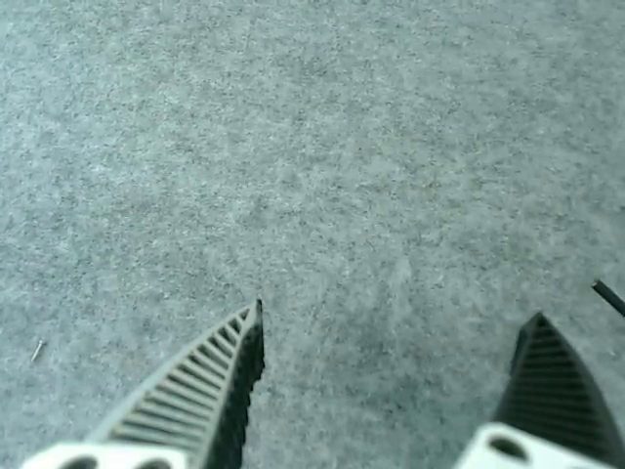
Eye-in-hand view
the point at (530, 139) camera distance (mm):
237
range to the point at (390, 87) (mm):
255
farthest of the point at (614, 74) and the point at (507, 256):
point at (614, 74)
more remote of the point at (248, 247) and the point at (191, 108):
point at (191, 108)
measured distance the point at (248, 247) to the point at (37, 206) (mm):
116
